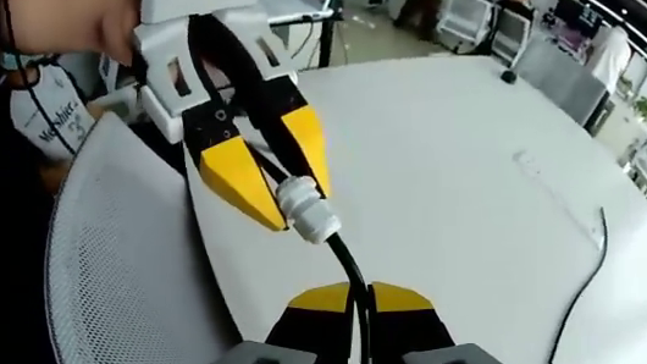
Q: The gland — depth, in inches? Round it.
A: ~4 inches.
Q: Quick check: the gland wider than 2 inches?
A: No.
